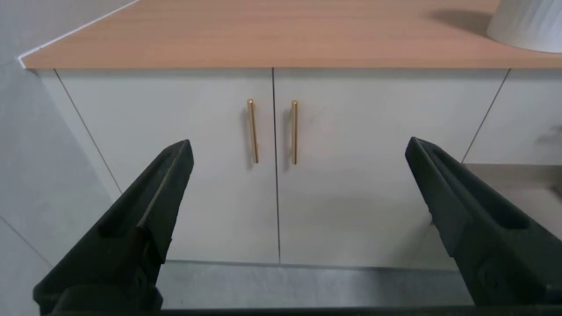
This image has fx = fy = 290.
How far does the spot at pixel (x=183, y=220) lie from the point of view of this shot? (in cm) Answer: about 68.4 centimetres
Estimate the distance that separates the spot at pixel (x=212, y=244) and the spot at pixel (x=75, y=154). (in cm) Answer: about 37.6 centimetres
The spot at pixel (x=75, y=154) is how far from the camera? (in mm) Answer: about 535 millimetres
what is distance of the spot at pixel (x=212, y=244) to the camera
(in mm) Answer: about 750 millimetres
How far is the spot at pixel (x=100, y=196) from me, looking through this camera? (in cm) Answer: about 60.8 centimetres
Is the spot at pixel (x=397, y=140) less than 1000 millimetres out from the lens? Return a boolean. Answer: true
